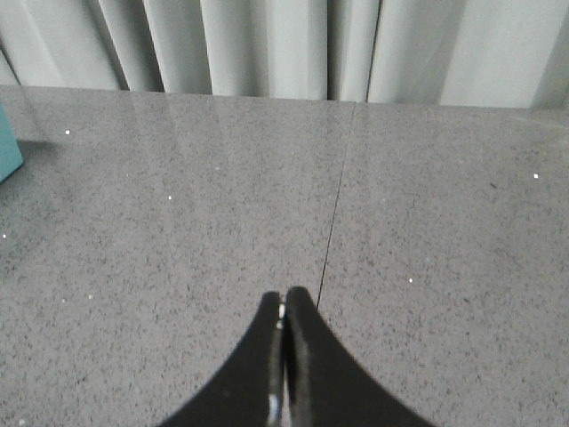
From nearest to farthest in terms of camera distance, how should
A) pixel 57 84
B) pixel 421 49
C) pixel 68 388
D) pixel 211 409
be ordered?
pixel 211 409 < pixel 68 388 < pixel 421 49 < pixel 57 84

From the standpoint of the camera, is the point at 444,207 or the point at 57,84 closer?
the point at 444,207

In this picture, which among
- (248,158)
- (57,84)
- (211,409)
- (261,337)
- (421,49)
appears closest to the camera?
(211,409)

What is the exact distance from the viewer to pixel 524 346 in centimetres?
33.8

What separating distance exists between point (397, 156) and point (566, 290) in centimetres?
23.6

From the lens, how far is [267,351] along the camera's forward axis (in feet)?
0.269

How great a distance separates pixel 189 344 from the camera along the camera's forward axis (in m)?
0.355

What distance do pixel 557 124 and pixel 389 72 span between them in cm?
22.8

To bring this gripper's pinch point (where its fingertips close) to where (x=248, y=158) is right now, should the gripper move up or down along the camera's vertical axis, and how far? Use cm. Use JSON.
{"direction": "up", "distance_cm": 8.9}

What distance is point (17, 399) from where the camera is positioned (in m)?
0.328

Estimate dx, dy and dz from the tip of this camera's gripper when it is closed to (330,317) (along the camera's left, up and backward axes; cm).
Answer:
(-3.8, -6.4, -25.2)

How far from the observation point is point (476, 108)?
62.0cm

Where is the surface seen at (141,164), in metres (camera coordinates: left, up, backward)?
(0.179, 0.050, -0.562)

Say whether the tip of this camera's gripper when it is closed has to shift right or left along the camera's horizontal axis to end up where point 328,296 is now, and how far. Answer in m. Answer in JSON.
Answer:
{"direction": "right", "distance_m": 0.038}

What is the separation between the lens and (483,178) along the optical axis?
0.499 meters

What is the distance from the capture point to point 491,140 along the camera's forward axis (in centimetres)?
55.5

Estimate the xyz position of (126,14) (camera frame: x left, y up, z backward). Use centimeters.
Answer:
(23.6, 28.7, -67.2)

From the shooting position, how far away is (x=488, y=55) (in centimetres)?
60.5

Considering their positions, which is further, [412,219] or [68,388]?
[412,219]

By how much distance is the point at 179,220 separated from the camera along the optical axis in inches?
18.68

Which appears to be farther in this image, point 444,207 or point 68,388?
point 444,207

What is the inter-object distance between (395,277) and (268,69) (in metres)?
0.413

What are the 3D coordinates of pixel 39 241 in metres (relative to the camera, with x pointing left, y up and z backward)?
(0.253, -0.040, -0.460)

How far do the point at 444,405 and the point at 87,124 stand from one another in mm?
586

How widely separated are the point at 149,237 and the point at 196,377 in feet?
0.560

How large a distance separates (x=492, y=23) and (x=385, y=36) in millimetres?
136

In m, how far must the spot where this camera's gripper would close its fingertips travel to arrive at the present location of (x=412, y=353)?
0.257
